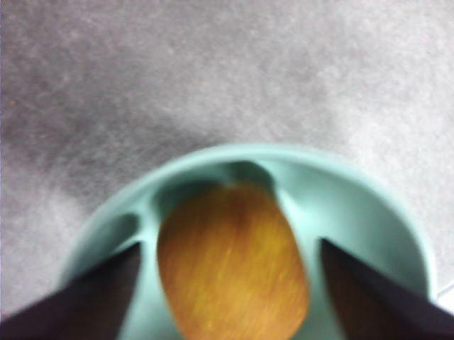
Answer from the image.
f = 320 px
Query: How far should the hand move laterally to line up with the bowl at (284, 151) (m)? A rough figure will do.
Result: Probably 0.02 m to the right.
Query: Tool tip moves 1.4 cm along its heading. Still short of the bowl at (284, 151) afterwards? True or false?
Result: true
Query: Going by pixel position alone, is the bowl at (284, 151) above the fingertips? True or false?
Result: True.
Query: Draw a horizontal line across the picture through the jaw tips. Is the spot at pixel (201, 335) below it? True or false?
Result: True.
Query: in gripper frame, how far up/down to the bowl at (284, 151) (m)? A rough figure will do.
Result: Shift 0.03 m up.
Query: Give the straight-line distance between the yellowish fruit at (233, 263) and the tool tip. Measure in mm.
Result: I'd put it at 22 mm.
